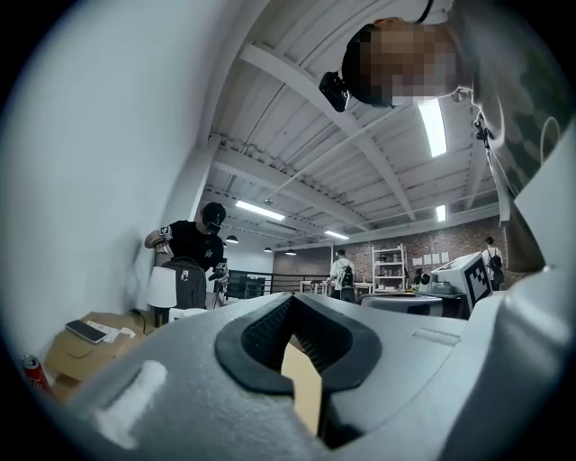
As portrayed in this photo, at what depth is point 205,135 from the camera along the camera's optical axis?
4.210 feet

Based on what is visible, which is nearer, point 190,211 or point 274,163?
point 190,211

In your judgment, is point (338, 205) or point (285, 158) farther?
point (338, 205)

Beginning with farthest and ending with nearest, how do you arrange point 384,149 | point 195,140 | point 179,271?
point 384,149 > point 195,140 > point 179,271

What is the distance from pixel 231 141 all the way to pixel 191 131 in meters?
0.91

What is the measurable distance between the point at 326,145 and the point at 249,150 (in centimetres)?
121.8

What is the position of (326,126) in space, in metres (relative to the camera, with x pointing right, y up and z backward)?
(0.493, 1.359, -1.506)

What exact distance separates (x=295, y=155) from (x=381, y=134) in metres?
1.32

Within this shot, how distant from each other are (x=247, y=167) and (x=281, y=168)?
64.2cm

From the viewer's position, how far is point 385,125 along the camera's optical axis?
1.28 metres

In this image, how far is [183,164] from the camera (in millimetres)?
1190

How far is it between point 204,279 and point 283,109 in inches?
76.35

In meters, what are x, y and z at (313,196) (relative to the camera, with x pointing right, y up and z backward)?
(0.535, 0.705, -2.848)

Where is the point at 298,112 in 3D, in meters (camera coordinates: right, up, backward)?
(0.118, 1.438, -1.371)

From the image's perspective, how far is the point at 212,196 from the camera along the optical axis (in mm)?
3336

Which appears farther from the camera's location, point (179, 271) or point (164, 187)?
point (164, 187)

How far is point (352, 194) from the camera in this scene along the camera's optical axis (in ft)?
9.62

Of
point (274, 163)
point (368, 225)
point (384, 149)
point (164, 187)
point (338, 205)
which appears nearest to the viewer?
point (164, 187)

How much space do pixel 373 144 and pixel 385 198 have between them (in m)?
1.85

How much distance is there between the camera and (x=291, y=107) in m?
1.31

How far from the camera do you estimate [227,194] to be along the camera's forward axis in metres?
3.36

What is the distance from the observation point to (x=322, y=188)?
288.0cm

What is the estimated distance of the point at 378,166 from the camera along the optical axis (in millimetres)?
1679
